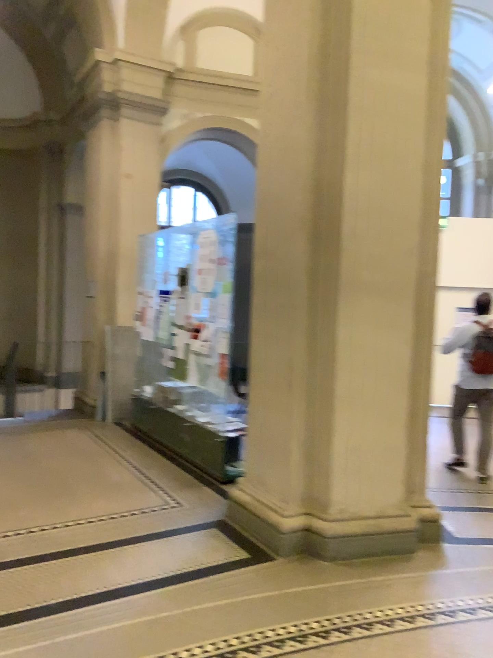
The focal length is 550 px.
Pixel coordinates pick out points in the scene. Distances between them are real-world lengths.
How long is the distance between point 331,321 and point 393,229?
760mm

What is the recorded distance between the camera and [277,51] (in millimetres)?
3584

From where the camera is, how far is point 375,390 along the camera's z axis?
12.1 feet

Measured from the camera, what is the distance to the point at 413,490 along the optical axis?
13.2 ft

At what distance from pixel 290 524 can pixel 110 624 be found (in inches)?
49.6

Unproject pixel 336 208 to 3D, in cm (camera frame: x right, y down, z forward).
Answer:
(58, -73, 351)

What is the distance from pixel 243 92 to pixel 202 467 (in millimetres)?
3131

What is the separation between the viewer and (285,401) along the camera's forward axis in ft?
11.8

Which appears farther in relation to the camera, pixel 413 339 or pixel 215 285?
pixel 215 285

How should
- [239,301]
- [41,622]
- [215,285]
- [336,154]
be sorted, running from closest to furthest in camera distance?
[41,622]
[336,154]
[239,301]
[215,285]

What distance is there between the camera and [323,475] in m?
3.57

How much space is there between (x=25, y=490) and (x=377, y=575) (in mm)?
2757

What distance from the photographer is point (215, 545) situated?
11.7 feet

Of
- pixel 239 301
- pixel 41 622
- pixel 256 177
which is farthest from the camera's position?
pixel 239 301

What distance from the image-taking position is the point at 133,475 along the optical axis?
15.7ft

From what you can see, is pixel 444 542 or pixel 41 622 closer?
pixel 41 622

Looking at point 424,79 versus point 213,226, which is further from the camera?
point 213,226

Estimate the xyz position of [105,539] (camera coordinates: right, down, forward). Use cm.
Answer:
(-91, 142, 357)

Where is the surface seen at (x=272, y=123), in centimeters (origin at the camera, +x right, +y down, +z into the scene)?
(17, -130, 359)

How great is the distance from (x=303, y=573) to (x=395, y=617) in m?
0.59

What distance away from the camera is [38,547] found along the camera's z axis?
11.2 ft

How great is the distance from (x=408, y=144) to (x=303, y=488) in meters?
2.40

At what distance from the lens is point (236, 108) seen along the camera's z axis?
403cm
